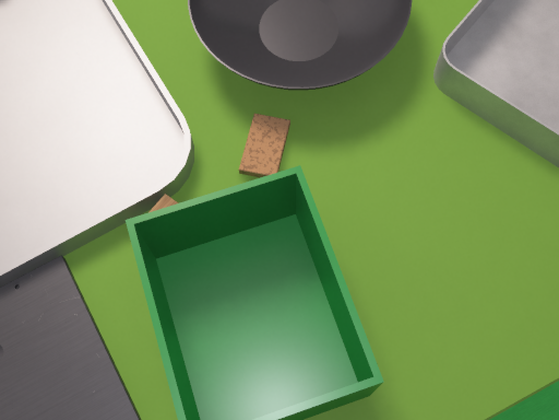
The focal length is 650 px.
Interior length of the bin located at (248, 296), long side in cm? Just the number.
17
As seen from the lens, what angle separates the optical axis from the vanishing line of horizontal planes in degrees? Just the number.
68
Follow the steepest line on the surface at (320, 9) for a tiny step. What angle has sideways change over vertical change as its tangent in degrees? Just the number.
90
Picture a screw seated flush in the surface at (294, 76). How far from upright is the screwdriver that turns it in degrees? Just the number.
34
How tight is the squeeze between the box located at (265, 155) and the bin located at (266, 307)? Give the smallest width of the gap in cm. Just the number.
3
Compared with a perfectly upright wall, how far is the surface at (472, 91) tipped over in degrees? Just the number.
0
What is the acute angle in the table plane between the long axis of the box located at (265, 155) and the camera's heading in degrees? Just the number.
15
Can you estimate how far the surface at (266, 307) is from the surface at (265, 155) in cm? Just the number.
14
